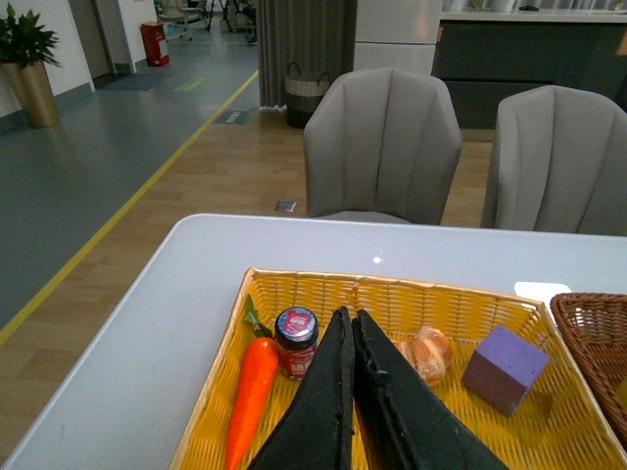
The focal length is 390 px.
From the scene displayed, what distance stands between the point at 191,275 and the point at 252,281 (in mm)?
179

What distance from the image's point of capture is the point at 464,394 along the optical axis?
0.437m

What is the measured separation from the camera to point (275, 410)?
420 millimetres

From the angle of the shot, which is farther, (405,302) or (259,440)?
(405,302)

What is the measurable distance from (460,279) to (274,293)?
0.305m

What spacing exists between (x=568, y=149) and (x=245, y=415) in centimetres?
97.2

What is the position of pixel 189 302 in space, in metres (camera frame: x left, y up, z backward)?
(0.185, -0.093, -0.585)

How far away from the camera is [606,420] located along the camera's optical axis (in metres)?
0.363

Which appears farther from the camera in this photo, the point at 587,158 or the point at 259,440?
the point at 587,158

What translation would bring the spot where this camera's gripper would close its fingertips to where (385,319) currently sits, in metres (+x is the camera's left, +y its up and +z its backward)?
(-0.086, -0.083, -0.408)

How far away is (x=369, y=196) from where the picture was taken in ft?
3.580

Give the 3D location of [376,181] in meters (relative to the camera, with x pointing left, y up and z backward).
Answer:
(-0.174, 0.160, -1.070)

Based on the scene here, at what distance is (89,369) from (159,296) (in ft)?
0.471

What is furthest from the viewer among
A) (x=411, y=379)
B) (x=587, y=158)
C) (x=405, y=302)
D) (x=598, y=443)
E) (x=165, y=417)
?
(x=587, y=158)

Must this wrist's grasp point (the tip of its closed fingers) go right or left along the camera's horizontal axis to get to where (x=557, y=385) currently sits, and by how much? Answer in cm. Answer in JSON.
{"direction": "right", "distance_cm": 25.2}

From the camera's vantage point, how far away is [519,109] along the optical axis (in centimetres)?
93.2

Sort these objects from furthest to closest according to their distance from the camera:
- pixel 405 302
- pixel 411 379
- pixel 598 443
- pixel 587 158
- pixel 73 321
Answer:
pixel 73 321 → pixel 587 158 → pixel 405 302 → pixel 598 443 → pixel 411 379

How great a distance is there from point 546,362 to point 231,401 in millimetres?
330

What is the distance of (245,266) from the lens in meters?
0.658

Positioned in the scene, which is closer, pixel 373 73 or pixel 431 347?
pixel 431 347

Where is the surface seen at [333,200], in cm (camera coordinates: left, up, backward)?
(-5.7, 11.0, -108.8)

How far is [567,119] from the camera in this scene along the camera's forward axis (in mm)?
940

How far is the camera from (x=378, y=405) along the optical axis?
0.231ft

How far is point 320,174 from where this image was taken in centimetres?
103.9

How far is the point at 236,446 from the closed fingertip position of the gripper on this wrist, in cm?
33.2

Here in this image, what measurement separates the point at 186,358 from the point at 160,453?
122 mm

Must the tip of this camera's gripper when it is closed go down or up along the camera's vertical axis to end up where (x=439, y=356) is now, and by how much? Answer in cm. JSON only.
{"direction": "down", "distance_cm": 10.8}
